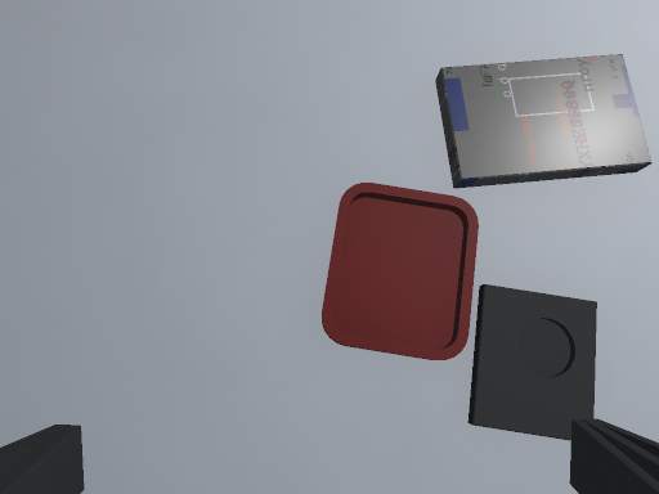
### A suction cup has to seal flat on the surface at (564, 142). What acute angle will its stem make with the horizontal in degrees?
90

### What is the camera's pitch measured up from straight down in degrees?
13

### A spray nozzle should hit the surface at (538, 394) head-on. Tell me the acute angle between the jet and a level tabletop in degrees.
90

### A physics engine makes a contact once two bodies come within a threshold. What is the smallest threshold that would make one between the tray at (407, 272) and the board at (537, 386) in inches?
0.3

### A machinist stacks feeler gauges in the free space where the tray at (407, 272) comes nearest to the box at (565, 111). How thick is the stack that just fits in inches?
0.4

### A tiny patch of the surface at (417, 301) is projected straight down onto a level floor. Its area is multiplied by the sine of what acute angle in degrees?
90

